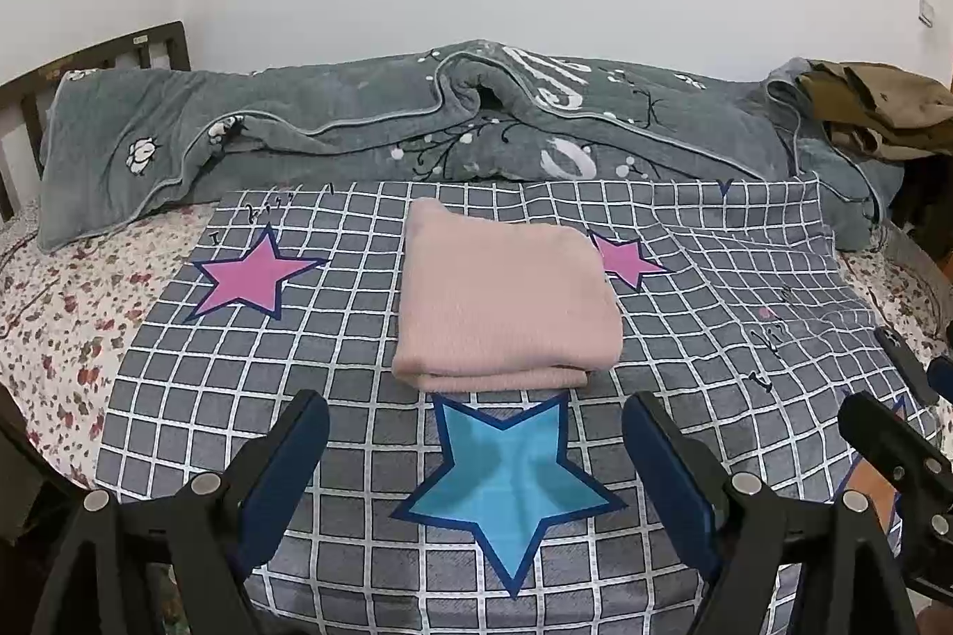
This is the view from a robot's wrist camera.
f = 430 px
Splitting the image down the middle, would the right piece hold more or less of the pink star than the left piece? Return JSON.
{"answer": "more"}

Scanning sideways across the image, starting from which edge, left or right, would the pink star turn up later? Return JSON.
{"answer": "left"}

